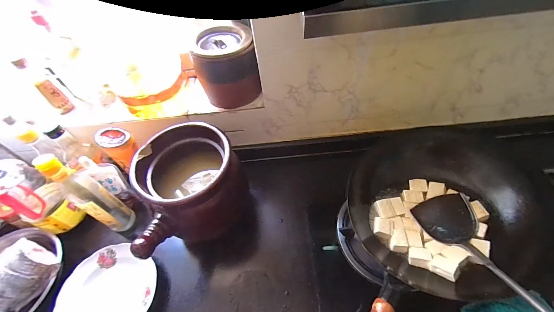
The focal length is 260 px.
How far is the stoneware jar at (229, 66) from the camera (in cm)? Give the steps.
Endpoints: (217, 26), (233, 109)
Physical size ≈ 19.0 cm
Size in the image = √((233 - 217)² + (109 - 26)²) = 85 px
Distance from the camera = focal length × physical size / size in the image = 260 × 19.0 / 85 = 58.1 cm
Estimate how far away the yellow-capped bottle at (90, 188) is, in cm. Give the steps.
Endpoints: (36, 157), (132, 226)
Physical size ≈ 24.9 cm
Size in the image = √((132 - 36)² + (226 - 157)²) = 118 px
Distance from the camera = focal length × physical size / size in the image = 260 × 24.9 / 118 = 54.9 cm
